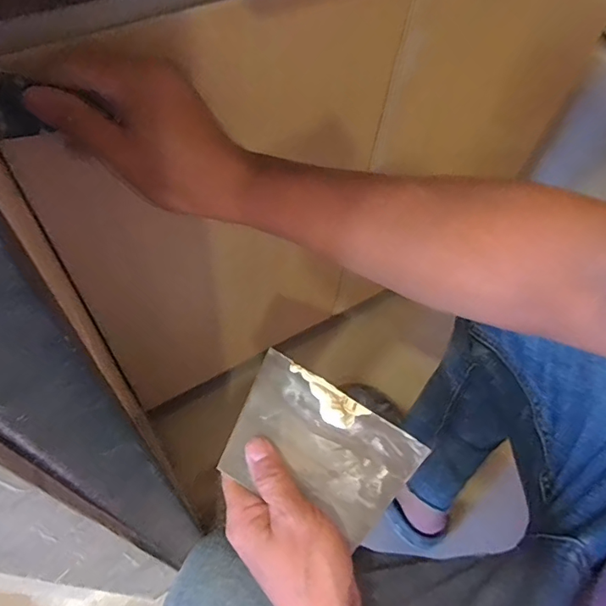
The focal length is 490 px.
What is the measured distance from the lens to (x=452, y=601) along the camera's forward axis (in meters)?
0.377

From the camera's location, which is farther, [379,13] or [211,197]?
[379,13]

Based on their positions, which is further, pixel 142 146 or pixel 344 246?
pixel 344 246

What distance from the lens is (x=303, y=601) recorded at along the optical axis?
0.969 feet

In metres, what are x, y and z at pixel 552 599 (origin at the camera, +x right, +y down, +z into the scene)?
(0.189, 0.226, 0.368)

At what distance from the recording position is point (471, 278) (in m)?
0.322

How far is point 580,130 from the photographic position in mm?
947

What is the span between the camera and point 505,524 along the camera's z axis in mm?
775

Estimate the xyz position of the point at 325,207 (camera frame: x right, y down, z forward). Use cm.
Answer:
(1.4, -6.1, 31.6)

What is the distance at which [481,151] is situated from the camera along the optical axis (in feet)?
2.383

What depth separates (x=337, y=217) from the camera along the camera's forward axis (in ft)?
1.044

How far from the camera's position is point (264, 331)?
0.823 metres

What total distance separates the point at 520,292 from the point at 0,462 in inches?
11.71

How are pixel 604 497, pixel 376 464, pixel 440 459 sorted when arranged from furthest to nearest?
1. pixel 440 459
2. pixel 604 497
3. pixel 376 464

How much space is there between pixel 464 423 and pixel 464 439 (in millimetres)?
30

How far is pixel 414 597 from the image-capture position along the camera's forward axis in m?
0.375

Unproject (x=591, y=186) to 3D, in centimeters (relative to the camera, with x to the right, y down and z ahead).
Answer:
(58.0, -23.4, 101.4)

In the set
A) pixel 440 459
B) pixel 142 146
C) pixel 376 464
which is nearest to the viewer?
pixel 142 146

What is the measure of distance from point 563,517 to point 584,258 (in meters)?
0.247

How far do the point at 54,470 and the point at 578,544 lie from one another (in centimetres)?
39.0

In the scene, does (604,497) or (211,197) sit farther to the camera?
(604,497)

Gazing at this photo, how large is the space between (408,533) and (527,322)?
543mm

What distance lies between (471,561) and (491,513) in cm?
40.4
